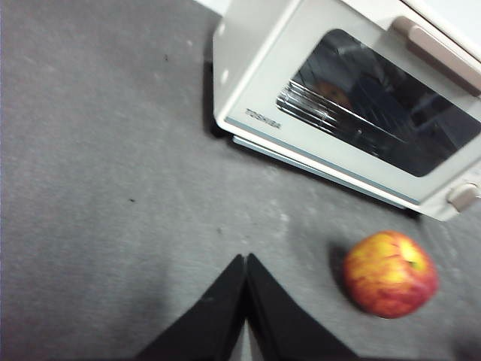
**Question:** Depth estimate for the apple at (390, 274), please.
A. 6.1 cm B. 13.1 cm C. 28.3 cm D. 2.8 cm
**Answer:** C. 28.3 cm

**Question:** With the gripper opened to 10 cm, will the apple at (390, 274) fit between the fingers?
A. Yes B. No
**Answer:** A. Yes

